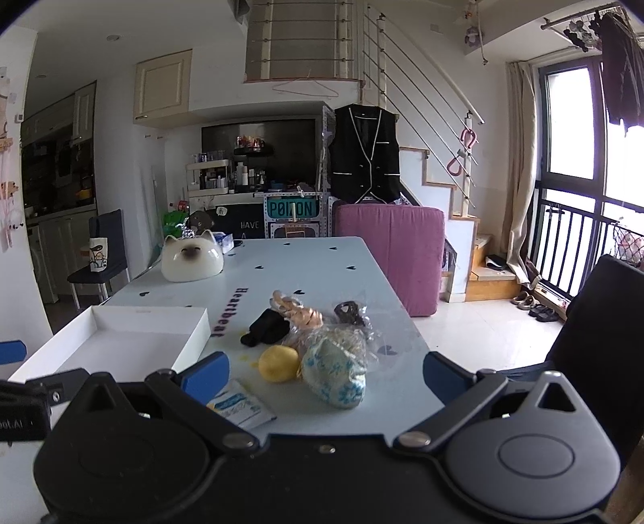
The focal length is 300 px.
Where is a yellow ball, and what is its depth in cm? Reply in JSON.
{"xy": [278, 363], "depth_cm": 35.6}
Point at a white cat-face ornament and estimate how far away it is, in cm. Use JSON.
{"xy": [192, 258], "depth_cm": 70.0}
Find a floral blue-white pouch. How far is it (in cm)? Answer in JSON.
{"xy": [336, 377], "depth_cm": 32.8}
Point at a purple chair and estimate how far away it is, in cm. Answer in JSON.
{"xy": [391, 250], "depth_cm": 189.6}
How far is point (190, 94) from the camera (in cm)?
159.3
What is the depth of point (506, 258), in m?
2.394
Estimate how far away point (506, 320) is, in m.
1.981
